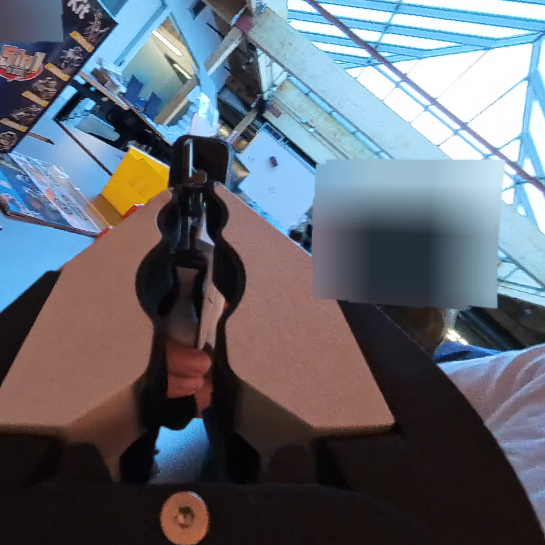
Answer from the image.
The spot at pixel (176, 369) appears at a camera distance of 25.0 centimeters.
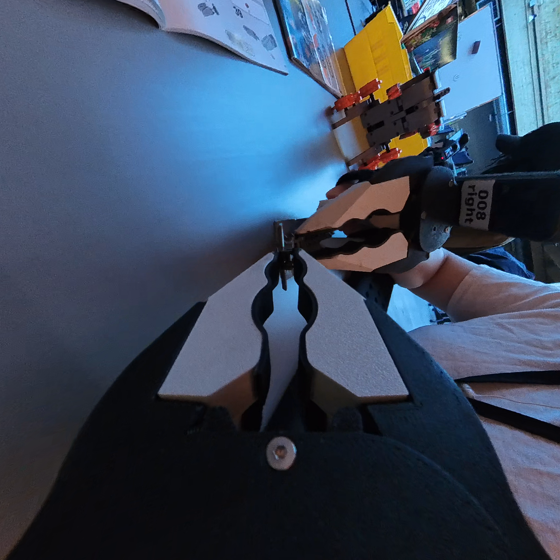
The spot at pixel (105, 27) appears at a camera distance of 14.3 centimeters.
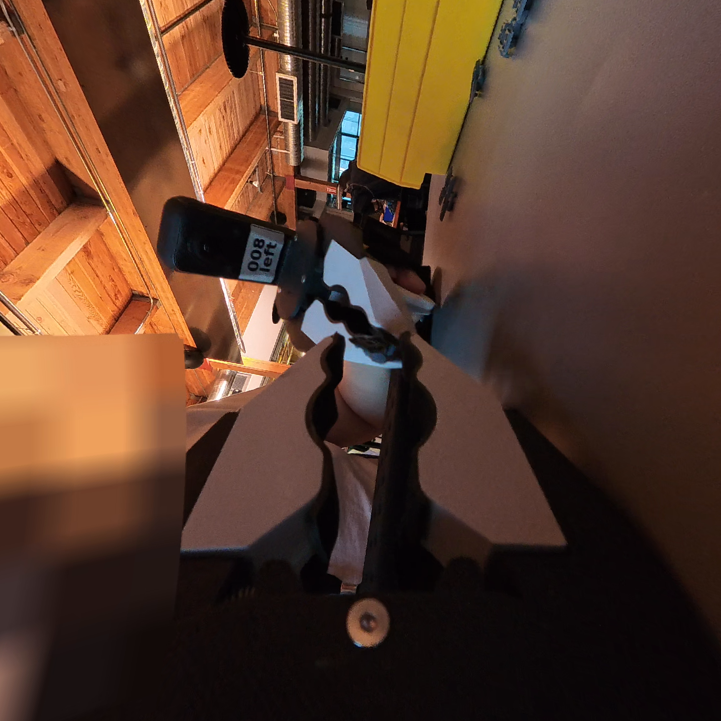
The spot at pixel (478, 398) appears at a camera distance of 9.7 centimeters.
